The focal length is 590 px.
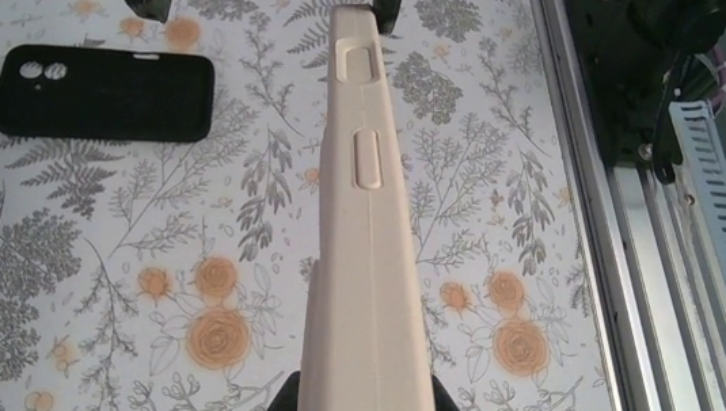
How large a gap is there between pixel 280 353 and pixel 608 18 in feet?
1.418

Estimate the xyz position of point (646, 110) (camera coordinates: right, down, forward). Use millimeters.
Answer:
(241, -81, 499)

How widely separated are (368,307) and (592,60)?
520 millimetres

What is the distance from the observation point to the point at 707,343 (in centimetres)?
43.1

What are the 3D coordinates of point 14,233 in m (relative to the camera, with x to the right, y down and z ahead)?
(-0.227, 0.019, 0.377)

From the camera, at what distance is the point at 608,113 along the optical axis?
501 millimetres

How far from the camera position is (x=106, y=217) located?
0.393 m

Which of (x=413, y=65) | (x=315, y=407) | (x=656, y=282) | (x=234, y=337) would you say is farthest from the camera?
(x=413, y=65)

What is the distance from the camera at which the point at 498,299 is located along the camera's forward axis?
421mm

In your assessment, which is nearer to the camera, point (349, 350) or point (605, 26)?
point (349, 350)

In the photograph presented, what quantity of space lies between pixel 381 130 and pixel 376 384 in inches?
1.93

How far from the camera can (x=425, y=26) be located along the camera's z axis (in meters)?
0.527

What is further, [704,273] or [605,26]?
[605,26]

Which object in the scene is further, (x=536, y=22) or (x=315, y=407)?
(x=536, y=22)

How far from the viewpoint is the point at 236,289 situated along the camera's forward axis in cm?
38.9

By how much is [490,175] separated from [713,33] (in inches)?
7.46

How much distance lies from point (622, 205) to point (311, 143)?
254 mm

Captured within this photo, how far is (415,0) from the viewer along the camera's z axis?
1.768 feet

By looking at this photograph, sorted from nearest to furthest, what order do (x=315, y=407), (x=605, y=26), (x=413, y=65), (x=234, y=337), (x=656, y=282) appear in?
(x=315, y=407) → (x=234, y=337) → (x=656, y=282) → (x=413, y=65) → (x=605, y=26)

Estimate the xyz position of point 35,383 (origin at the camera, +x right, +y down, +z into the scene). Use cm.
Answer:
(-19.2, 10.4, 34.1)

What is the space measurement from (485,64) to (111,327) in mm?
367

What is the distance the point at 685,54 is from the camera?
45.1 cm

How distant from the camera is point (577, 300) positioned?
1.416 feet
